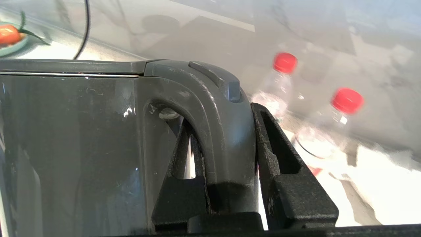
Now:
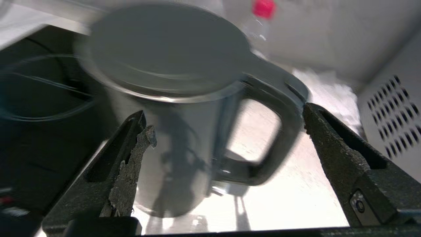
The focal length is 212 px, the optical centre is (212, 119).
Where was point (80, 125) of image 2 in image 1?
hidden
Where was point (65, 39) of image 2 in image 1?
hidden
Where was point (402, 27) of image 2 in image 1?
out of view
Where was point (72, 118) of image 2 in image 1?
hidden
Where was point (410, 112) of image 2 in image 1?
out of view
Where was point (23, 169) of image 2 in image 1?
out of view
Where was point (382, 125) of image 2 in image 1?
out of view
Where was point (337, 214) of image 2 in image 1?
out of view
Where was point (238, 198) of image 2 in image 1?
out of view
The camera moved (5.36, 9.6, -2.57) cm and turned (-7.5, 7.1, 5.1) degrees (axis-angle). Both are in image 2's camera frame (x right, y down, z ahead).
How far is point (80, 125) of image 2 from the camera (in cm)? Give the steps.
In image 1: hidden, so can't triangulate
Estimated depth ≈ 34.0 cm
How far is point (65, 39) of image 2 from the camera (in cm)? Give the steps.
In image 1: hidden, so can't triangulate
Estimated depth ≈ 46.2 cm
